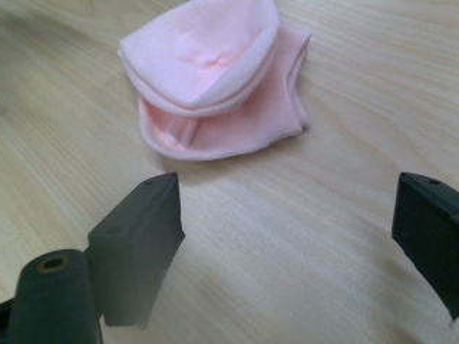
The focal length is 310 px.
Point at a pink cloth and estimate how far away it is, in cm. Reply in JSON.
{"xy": [213, 56], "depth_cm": 16.3}
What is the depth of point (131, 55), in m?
0.153
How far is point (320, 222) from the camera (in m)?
0.123
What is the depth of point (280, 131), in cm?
14.1
